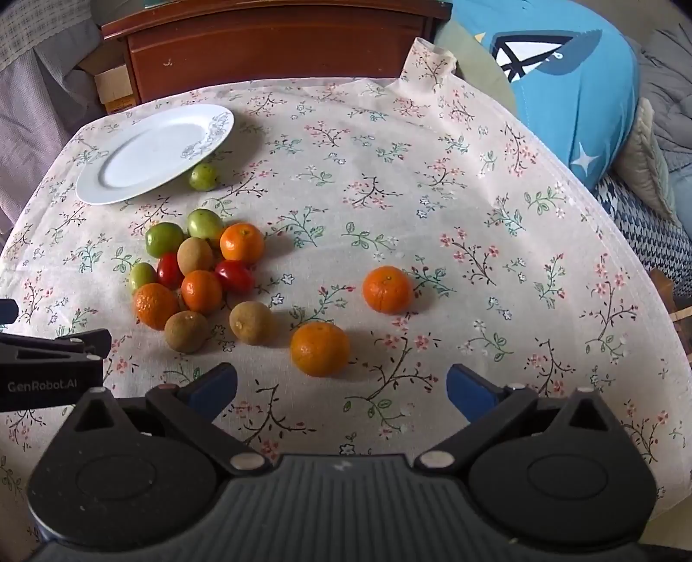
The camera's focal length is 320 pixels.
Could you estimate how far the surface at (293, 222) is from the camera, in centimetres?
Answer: About 26.4cm from the camera.
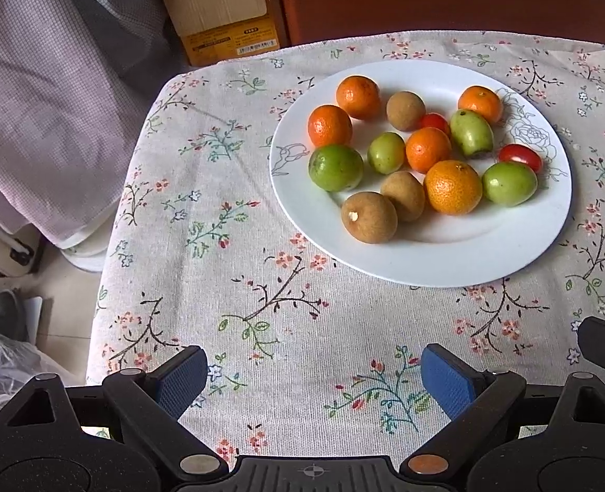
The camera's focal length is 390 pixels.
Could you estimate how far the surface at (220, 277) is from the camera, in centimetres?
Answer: About 23.2cm from the camera.
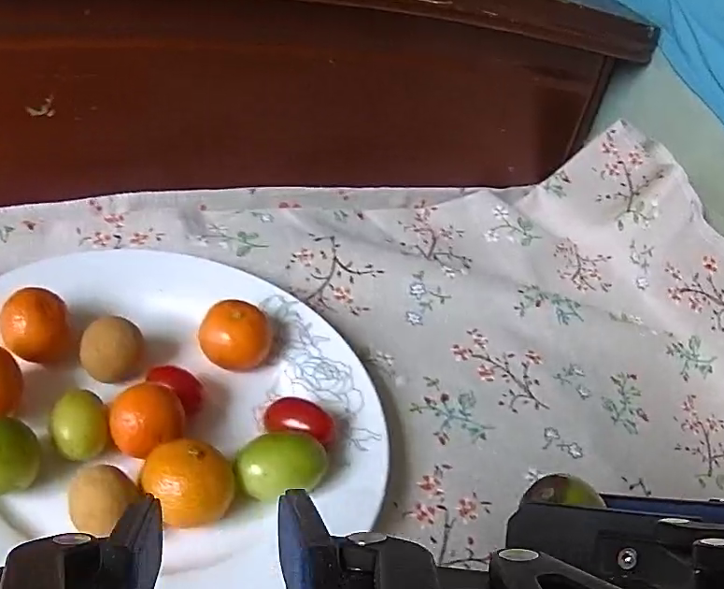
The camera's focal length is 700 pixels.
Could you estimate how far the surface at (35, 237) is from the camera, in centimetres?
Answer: About 34.4cm from the camera.
